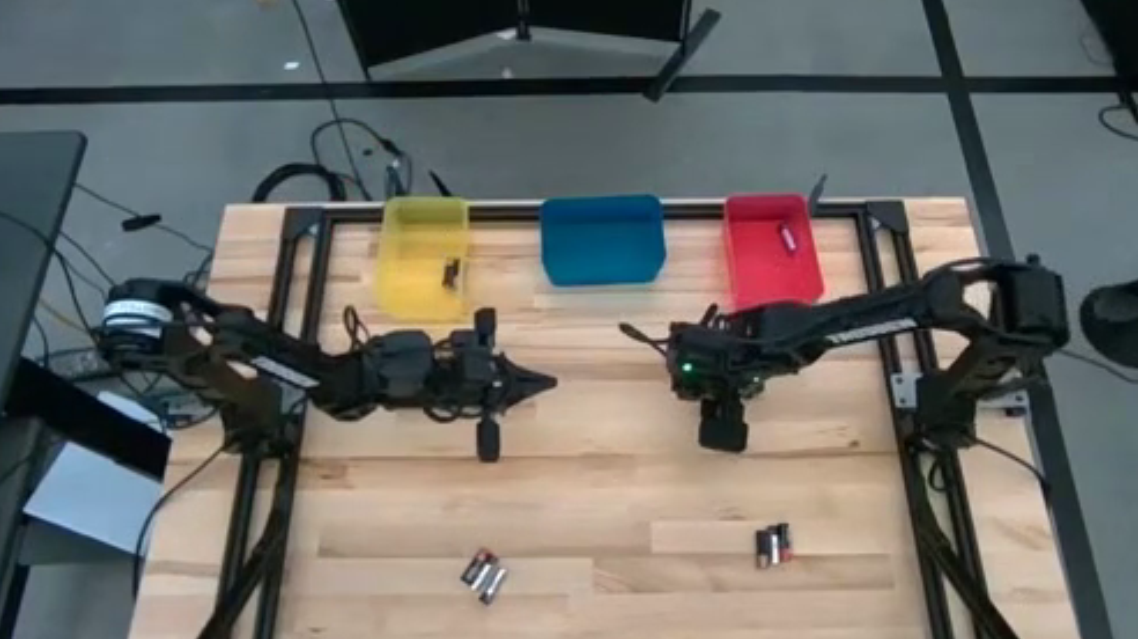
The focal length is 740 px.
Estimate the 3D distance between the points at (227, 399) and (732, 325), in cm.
58.8
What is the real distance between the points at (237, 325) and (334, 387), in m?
0.15
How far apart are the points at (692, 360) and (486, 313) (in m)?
0.26
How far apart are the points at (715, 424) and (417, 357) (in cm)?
39.1
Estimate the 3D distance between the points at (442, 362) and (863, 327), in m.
0.48
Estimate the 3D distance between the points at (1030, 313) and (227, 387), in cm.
83.5
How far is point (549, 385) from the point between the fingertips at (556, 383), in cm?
1.3
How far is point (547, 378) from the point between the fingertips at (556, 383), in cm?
1.5
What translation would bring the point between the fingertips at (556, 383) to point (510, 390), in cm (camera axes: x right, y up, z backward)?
-5.5, -0.5, 3.6
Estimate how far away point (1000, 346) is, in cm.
69.3
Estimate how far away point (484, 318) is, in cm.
92.2
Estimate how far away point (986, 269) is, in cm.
71.0
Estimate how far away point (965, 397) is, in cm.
86.7
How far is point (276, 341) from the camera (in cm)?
76.3
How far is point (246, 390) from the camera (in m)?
0.88
